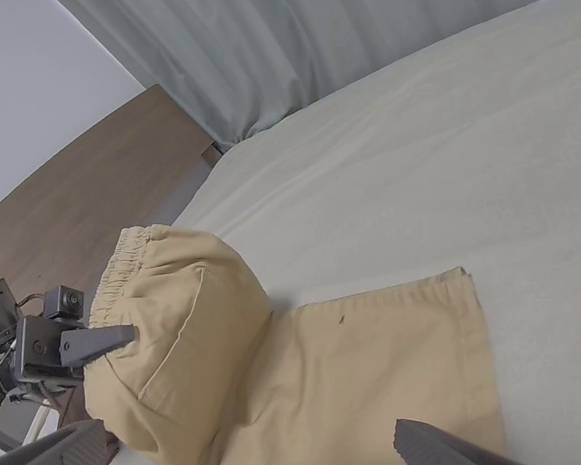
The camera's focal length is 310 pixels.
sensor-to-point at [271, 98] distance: 50.3 inches
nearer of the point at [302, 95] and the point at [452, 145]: the point at [452, 145]
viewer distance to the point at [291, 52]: 44.4 inches
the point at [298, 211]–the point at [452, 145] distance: 10.9 inches
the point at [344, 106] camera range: 36.2 inches
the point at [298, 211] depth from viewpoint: 22.6 inches
